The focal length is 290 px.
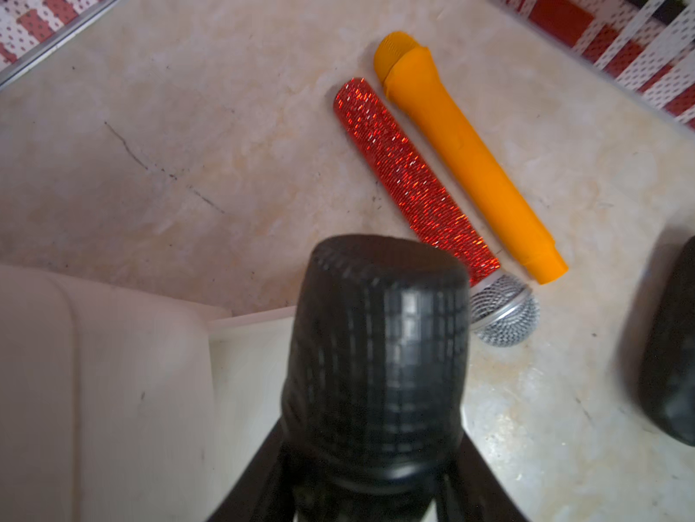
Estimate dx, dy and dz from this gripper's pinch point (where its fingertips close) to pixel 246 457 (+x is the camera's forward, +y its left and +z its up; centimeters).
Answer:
(11.3, 7.5, -7.8)

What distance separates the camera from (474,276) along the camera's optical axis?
0.209 metres

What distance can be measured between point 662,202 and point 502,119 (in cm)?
15.8

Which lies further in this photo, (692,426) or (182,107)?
(182,107)

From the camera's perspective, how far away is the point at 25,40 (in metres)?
0.326

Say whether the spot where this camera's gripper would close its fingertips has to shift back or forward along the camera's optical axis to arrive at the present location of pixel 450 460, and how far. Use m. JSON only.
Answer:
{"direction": "back", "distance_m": 0.025}

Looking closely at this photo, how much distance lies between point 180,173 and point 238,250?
8.8cm

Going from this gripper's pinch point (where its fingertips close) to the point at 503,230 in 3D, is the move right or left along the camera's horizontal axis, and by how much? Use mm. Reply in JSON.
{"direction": "right", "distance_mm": 122}

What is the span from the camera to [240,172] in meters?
0.267

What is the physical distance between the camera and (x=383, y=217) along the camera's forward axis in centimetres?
25.2

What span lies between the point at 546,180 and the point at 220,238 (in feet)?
0.957

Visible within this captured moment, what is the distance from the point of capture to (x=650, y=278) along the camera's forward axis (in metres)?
0.232

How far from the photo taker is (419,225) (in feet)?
0.744

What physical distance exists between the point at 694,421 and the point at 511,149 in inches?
9.04

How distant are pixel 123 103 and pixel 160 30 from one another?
85mm

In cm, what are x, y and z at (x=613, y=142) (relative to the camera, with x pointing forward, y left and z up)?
(26.0, -25.2, 10.5)

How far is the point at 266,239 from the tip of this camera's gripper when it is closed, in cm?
18.5

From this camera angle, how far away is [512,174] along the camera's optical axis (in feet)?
0.843

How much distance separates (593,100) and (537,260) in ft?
0.595

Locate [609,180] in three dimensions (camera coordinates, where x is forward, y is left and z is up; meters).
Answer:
(0.252, -0.239, 0.069)

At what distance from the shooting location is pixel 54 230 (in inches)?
10.30

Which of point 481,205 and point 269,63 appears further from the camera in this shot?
point 269,63

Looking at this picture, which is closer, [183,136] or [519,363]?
[519,363]

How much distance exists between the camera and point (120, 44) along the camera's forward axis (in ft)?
1.000

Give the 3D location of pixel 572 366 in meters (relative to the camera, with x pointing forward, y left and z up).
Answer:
(0.220, -0.177, -0.077)
